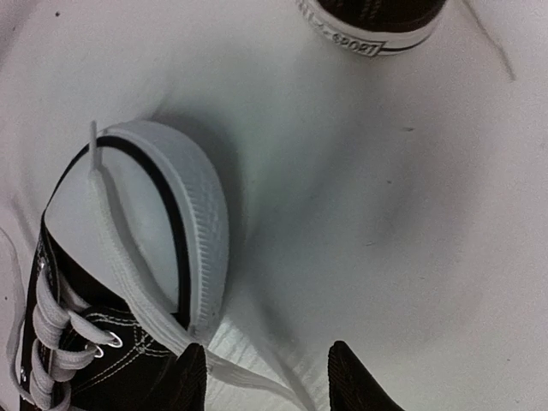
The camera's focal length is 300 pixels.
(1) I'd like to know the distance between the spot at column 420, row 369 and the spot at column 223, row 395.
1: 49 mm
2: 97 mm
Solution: 2
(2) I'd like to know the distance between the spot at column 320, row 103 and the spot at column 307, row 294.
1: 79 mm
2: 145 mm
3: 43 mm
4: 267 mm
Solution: 1
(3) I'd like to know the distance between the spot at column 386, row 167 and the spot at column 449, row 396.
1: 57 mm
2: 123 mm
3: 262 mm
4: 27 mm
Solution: 2
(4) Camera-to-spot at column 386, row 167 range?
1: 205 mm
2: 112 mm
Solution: 2
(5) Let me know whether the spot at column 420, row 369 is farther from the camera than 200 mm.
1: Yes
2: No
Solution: 2
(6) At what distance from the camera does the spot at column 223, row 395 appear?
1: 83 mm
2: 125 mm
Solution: 2
